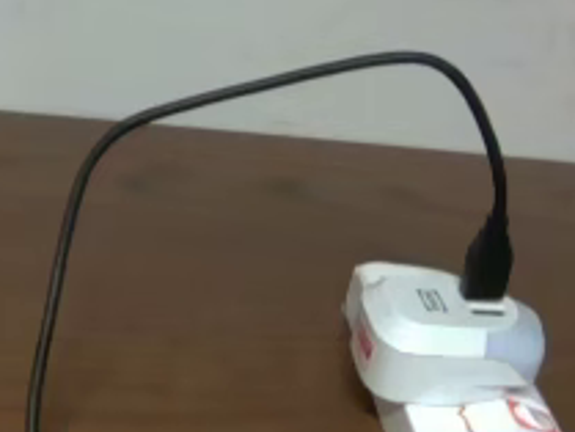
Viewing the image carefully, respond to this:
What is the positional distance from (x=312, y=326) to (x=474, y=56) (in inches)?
11.04

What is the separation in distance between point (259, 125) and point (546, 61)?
19.7cm

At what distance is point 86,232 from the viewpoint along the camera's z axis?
47.6cm

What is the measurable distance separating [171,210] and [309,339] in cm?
13.3

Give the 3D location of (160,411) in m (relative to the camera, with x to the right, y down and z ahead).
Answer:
(-0.052, 0.080, 0.360)

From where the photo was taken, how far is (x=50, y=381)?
365 millimetres

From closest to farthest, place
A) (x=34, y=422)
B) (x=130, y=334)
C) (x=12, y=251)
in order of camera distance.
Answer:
(x=34, y=422), (x=130, y=334), (x=12, y=251)

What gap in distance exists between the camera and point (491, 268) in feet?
1.199

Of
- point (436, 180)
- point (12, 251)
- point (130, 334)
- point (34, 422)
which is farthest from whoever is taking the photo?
point (436, 180)

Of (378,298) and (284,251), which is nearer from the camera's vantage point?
(378,298)

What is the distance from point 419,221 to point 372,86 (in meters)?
0.127

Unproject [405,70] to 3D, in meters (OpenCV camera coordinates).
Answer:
(0.078, -0.099, 0.634)

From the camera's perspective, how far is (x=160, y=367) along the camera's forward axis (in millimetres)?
385

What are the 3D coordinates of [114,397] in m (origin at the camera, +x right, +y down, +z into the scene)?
(-0.072, 0.076, 0.363)

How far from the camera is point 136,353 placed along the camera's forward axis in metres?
0.390

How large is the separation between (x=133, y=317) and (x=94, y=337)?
0.024m

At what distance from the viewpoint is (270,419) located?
1.210 feet

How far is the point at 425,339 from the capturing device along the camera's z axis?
34.9cm

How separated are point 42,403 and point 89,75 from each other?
0.305m

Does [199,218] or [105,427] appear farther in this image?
[199,218]

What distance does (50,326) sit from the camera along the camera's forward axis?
36.9 cm

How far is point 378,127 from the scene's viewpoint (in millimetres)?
651

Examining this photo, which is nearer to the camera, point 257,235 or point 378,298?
point 378,298
